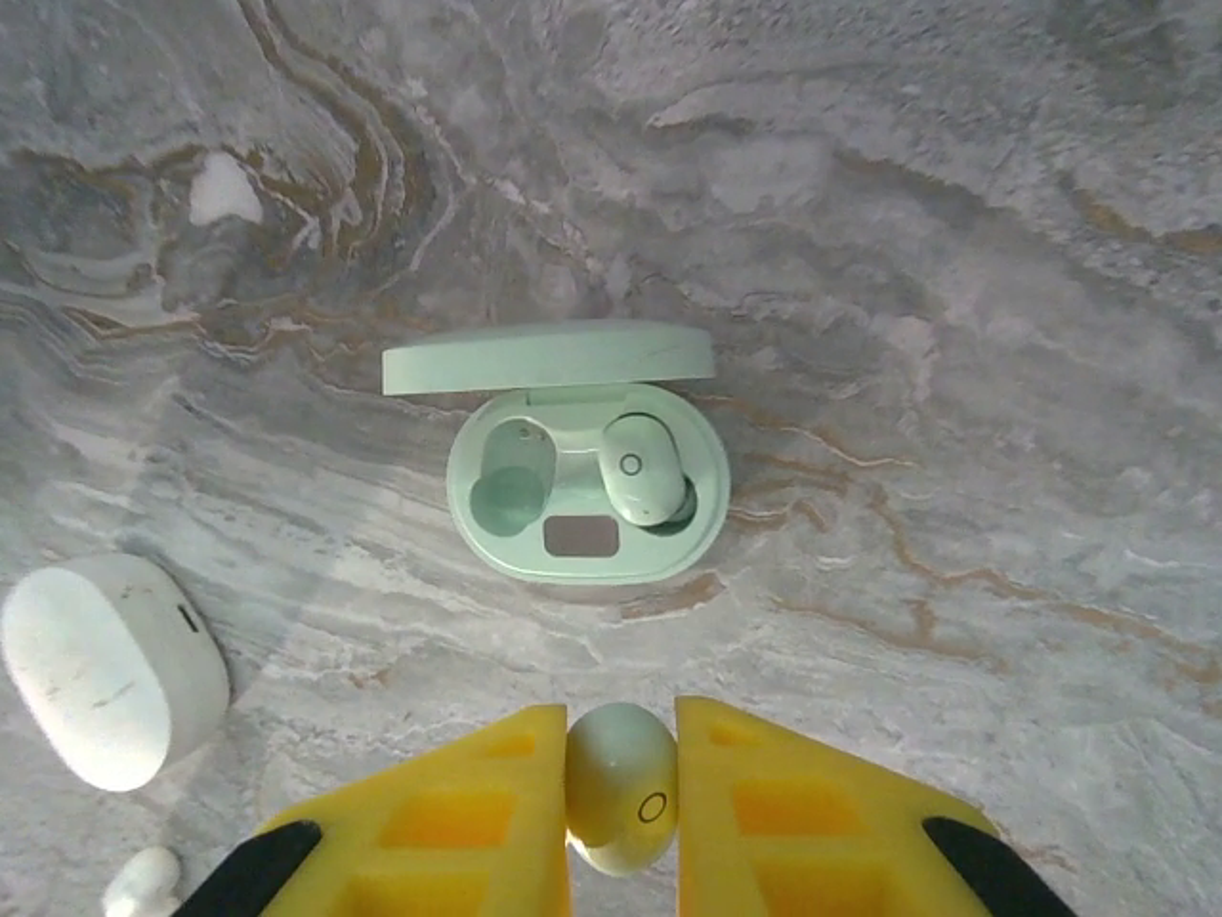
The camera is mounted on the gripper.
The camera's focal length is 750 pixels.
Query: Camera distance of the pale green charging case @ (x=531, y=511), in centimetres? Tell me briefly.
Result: Along the camera's viewing axis, the pale green charging case @ (x=531, y=511) is 15.3 cm out.
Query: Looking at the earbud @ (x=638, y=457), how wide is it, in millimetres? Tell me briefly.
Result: The estimated width of the earbud @ (x=638, y=457) is 15 mm.
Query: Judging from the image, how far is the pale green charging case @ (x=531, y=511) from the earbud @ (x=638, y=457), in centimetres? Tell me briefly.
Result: The pale green charging case @ (x=531, y=511) and the earbud @ (x=638, y=457) are 2.6 cm apart.
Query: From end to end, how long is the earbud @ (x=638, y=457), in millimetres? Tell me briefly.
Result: The longest visible dimension of the earbud @ (x=638, y=457) is 22 mm.
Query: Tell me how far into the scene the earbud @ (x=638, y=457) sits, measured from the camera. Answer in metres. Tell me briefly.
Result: The earbud @ (x=638, y=457) is at a depth of 0.143 m.
